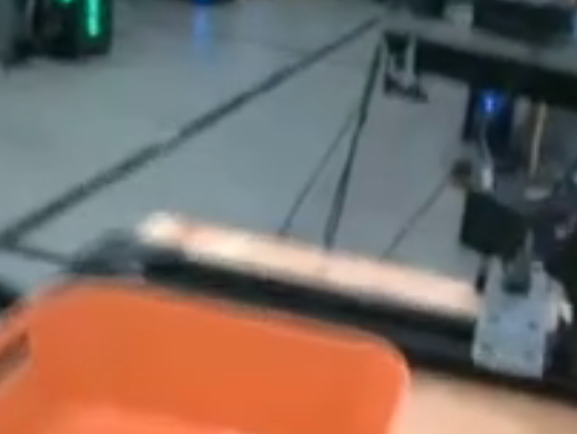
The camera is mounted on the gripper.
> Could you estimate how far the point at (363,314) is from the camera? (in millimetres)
approximately 686 millimetres
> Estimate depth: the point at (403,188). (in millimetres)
approximately 3607 millimetres
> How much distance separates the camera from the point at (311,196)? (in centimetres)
approximately 338.0 centimetres
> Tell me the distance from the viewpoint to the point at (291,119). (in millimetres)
approximately 4265 millimetres
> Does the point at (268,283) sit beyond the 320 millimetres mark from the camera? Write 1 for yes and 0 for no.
1
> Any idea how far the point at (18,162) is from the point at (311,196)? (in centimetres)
approximately 100.3 centimetres
